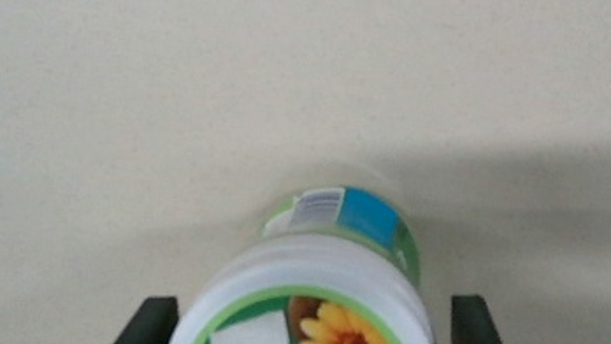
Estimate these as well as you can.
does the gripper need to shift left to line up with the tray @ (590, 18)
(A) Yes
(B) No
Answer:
(B) No
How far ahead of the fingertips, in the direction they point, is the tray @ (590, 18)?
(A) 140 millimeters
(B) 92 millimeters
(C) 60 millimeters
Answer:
(C) 60 millimeters
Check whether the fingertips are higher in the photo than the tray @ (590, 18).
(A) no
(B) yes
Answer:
(A) no
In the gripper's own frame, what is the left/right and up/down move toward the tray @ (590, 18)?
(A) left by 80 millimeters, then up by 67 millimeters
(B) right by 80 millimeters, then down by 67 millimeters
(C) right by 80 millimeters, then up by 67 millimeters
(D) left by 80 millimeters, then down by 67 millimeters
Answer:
(C) right by 80 millimeters, then up by 67 millimeters
